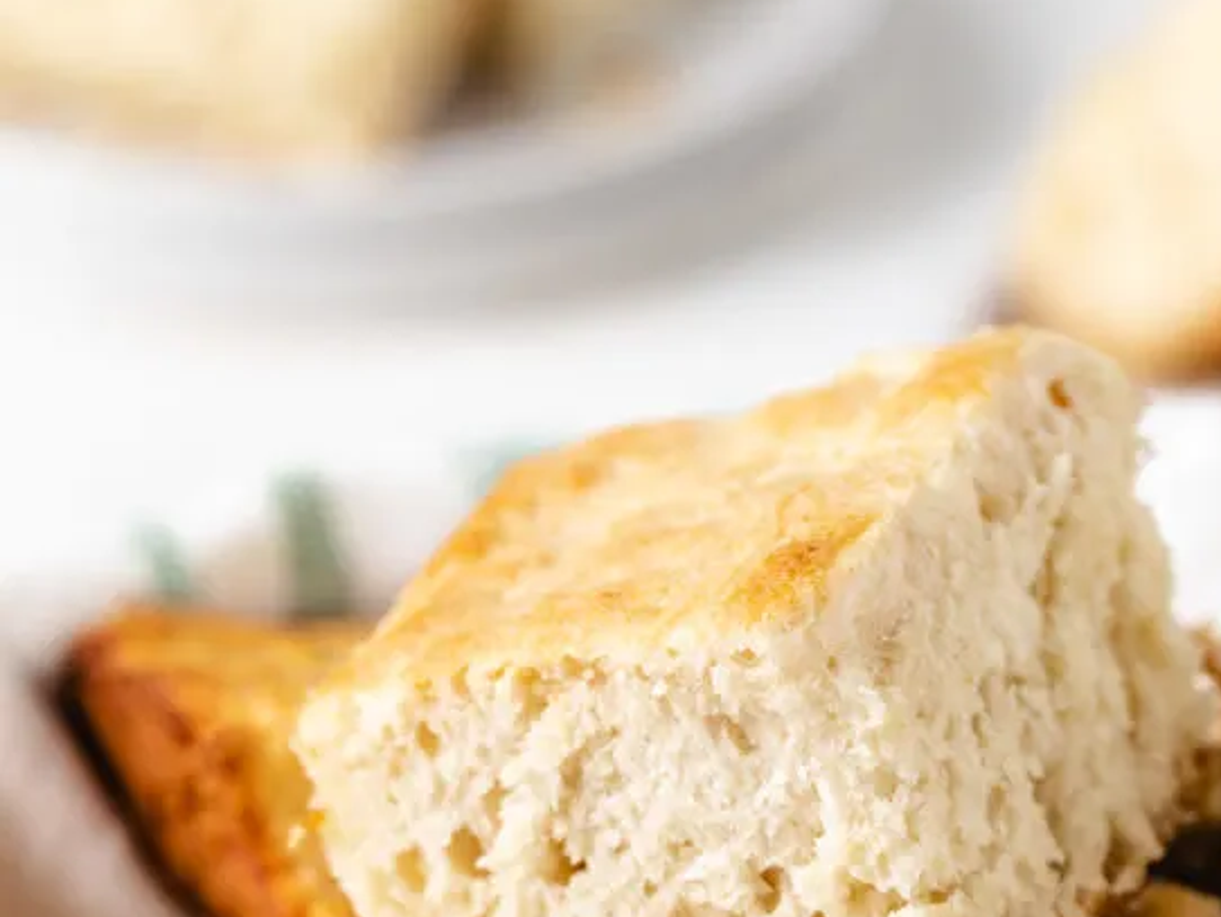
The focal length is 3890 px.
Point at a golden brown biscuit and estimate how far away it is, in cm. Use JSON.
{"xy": [776, 719], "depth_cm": 32.0}
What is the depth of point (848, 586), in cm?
31.6
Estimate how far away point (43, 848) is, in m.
0.397
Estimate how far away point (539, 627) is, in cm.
32.8
